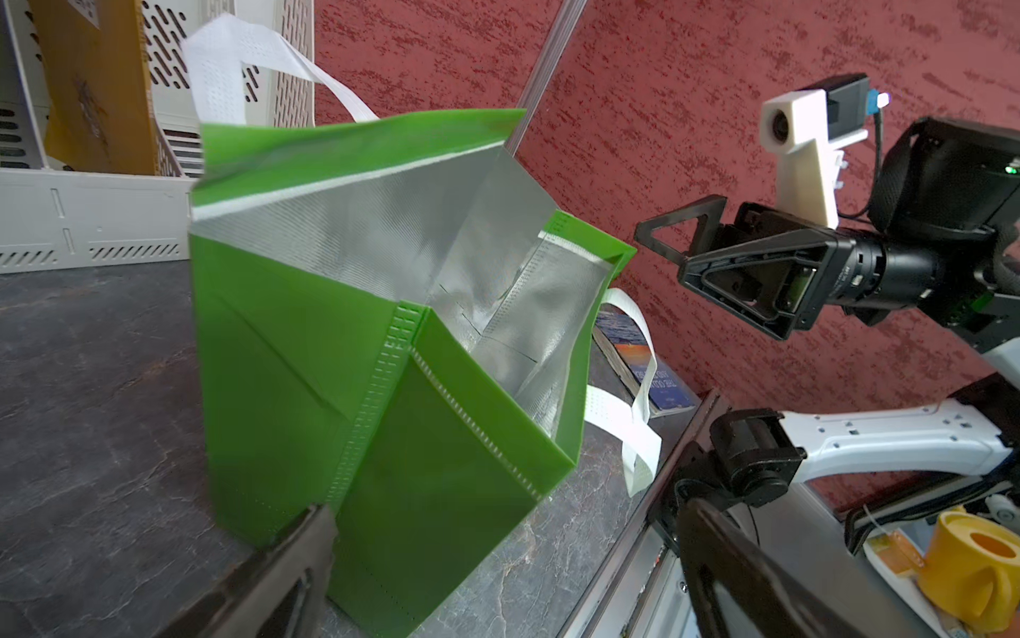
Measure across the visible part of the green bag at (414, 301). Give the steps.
True size: about 22.9 cm
Edges: (405, 115), (431, 611)
Size in the image = sqrt((431 - 405)^2 + (611 - 115)^2) = 497 px
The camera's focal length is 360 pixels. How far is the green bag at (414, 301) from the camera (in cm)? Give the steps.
Depth = focal length * true size / size in the image = 360 * 22.9 / 497 = 16.6 cm
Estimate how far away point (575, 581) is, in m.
0.348
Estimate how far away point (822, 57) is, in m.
0.559
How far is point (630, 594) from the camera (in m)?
0.367
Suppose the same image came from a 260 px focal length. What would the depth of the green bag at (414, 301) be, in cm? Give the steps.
Depth = focal length * true size / size in the image = 260 * 22.9 / 497 = 12.0 cm
